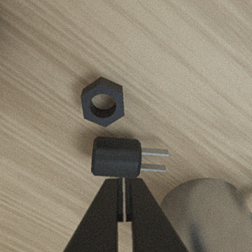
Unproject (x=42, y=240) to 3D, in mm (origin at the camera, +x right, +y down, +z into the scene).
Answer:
(-70, 96, 266)

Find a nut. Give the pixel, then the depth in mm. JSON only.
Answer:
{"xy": [98, 113], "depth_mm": 204}

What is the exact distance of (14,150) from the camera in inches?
8.85

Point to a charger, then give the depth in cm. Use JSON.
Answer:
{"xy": [122, 157], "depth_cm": 20.0}

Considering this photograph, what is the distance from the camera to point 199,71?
0.201m

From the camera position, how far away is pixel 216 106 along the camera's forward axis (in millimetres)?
212

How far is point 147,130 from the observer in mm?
220

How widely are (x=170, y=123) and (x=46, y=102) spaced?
0.278 ft

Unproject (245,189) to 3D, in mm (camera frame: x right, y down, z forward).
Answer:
(92, 49, 245)

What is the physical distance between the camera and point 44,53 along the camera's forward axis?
19.4cm

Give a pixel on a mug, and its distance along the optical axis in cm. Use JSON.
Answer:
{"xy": [241, 242], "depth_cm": 18.5}

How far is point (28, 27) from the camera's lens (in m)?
0.186

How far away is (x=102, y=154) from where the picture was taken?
19.9 cm

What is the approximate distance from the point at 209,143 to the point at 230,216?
0.052 m

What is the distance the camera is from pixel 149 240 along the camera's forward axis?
0.083 m
